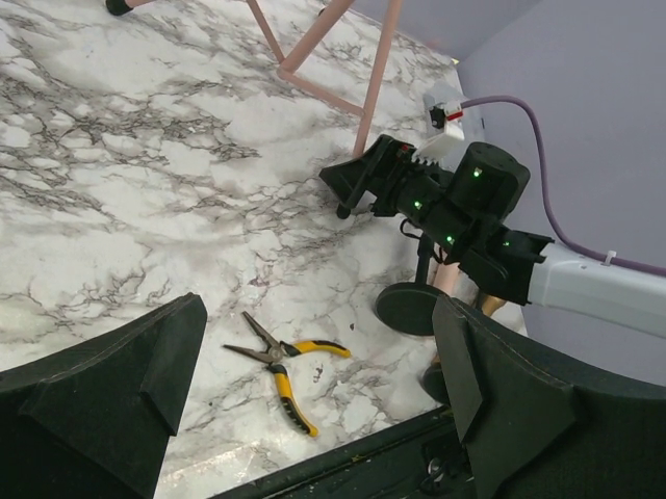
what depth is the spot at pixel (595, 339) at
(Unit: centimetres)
approximately 75.4 centimetres
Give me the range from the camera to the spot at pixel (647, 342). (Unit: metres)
approximately 0.691 metres
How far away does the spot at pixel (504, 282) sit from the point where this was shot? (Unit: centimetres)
approximately 43.3 centimetres
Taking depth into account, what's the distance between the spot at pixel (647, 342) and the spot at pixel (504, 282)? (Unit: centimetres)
approximately 45.6 centimetres
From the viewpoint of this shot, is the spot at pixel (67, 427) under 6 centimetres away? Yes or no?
no
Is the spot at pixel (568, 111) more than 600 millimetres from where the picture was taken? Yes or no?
yes
